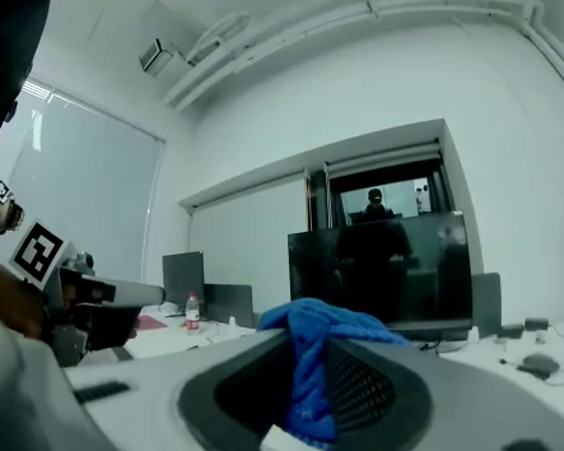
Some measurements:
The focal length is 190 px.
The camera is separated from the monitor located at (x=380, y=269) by 54.6 centimetres.
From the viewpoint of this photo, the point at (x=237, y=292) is 108.2 centimetres away.
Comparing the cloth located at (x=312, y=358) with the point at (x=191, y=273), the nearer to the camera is the cloth located at (x=312, y=358).
